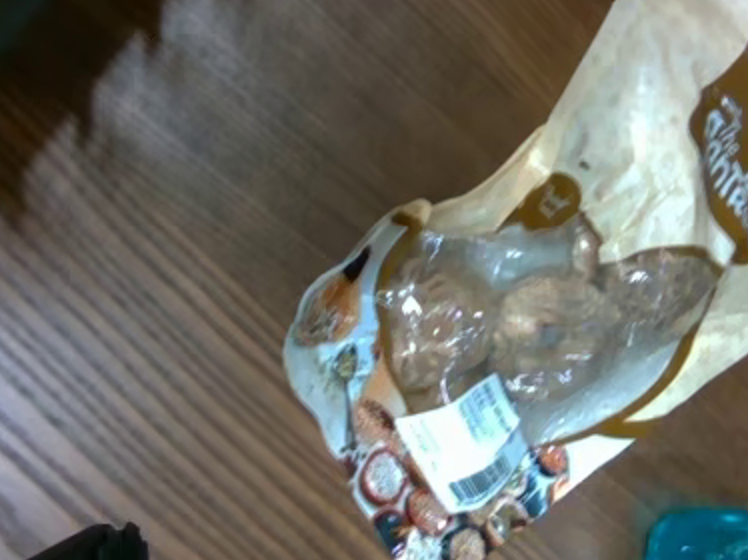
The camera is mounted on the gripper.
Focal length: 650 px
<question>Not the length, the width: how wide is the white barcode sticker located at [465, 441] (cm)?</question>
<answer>Maybe 3.7 cm.</answer>
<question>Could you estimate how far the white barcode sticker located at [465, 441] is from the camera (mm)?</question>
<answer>I'd say 221 mm.</answer>
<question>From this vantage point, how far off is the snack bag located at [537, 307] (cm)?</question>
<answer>Looks like 21.5 cm.</answer>
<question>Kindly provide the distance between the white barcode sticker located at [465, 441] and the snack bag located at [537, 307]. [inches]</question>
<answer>Around 2.0 in, point to point.</answer>
